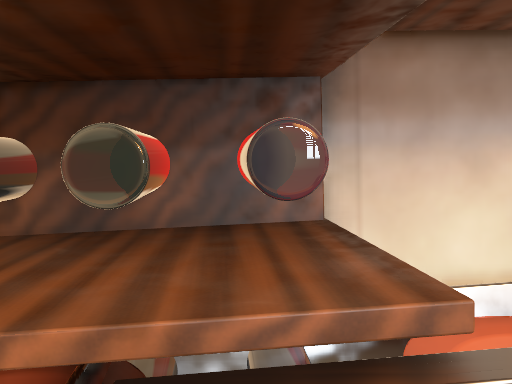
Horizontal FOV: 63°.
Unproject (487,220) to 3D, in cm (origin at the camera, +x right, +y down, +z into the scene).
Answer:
(28.9, 3.6, 52.3)

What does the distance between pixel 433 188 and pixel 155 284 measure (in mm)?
384

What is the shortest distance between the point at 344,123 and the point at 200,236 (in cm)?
22.0

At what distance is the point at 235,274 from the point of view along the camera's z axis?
270 mm

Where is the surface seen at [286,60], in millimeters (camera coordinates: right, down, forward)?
(28, -120, 384)

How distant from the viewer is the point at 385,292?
22.5 cm

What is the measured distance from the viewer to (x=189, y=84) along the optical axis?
0.455 meters

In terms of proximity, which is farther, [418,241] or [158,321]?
[418,241]

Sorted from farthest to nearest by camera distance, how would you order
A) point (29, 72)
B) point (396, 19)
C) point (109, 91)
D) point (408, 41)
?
point (408, 41), point (109, 91), point (29, 72), point (396, 19)

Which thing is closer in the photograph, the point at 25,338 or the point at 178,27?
the point at 25,338

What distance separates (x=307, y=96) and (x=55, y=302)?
0.337m

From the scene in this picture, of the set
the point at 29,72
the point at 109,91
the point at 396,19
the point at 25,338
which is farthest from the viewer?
the point at 109,91

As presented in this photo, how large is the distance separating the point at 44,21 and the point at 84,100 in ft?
0.651

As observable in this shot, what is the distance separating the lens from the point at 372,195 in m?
0.506

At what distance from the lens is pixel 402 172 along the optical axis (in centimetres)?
50.7

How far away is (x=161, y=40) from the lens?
1.001 ft

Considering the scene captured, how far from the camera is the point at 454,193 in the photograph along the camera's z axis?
51.6 centimetres

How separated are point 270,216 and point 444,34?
300 mm

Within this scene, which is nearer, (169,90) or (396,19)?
(396,19)

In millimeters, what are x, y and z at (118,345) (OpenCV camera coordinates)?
(-64, 71, 194)

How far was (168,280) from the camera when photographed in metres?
0.262

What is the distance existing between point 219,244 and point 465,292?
0.295 meters

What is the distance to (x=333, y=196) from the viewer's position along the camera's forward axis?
50.1 cm
